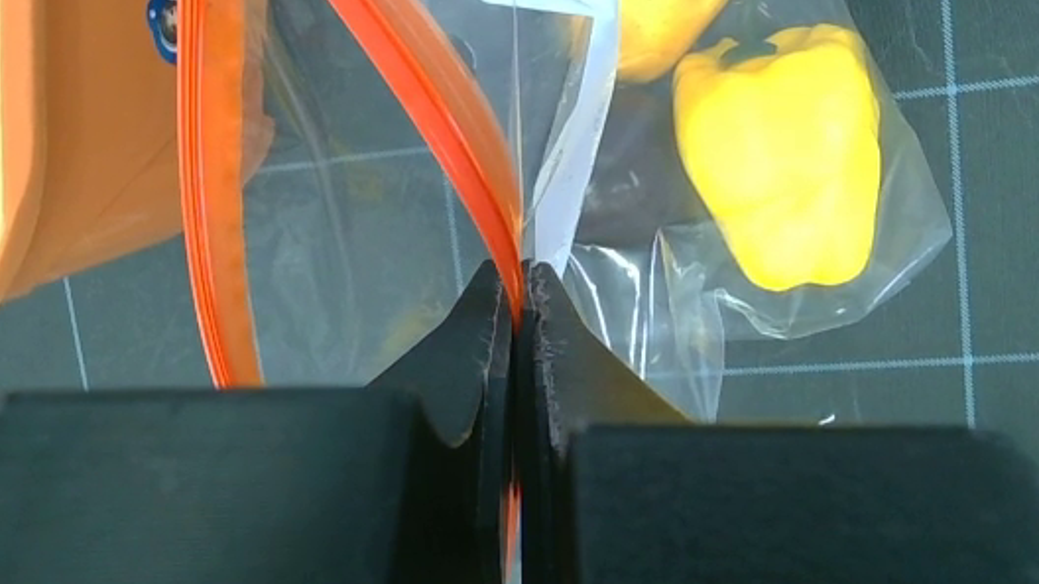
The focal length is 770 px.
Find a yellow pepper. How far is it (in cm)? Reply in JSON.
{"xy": [784, 160], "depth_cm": 26.0}
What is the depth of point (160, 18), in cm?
24.1
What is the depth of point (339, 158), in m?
0.34
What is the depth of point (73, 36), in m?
0.21
